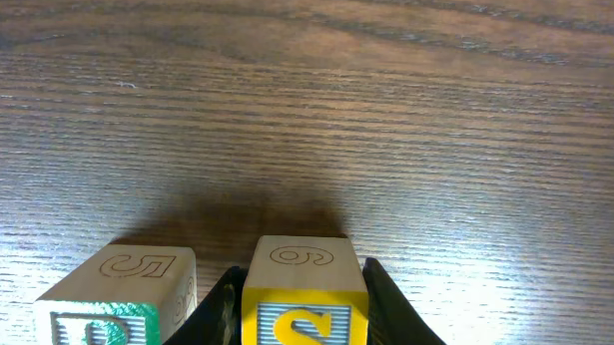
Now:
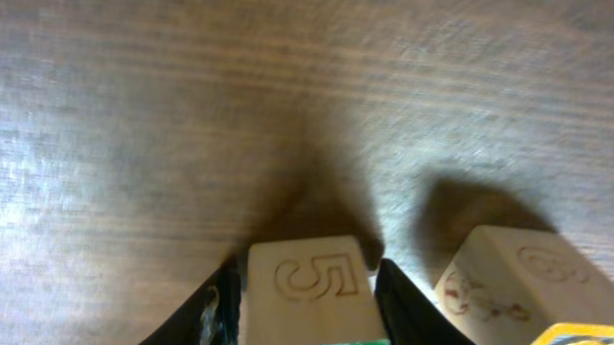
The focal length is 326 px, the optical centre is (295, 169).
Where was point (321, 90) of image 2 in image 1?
[80, 117]
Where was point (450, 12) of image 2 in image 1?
[152, 59]
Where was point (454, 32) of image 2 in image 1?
[160, 72]
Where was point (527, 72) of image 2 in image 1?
[225, 94]
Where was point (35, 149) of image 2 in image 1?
out of view
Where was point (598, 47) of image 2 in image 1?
[269, 73]
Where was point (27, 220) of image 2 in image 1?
out of view
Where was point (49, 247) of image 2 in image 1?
out of view
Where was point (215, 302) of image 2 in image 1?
on the gripper
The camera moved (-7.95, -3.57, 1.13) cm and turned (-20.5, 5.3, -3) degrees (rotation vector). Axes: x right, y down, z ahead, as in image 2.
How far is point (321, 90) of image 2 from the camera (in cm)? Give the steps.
In image 1: (80, 117)
Lens distortion: small
Without the rotation = (80, 117) rotated by (20.5, -5.3, 3) degrees = (3, -42)
Shift in x = 3 - 321 = -318 px
Pixels from centre = 3 - 295 = -292 px
Depth = (focal length · move right - pixels from centre · move ahead) / shift = (326 · (-7.95) - (-292) · 1.13) / (-318) = (-2591.7 - (-329.96)) / (-318) = -2261.74 / (-318) = 7.1 cm
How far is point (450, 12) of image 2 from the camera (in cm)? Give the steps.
In image 1: (152, 59)
Lens distortion: small
Without the rotation = (152, 59) rotated by (20.5, -5.3, 3) degrees = (86, -119)
Shift in x = 86 - 450 = -364 px
Pixels from centre = 86 - 295 = -209 px
Depth = (focal length · move right - pixels from centre · move ahead) / shift = (326 · (-7.95) - (-209) · 1.13) / (-364) = (-2591.7 - (-236.17)) / (-364) = -2355.53 / (-364) = 6.5 cm
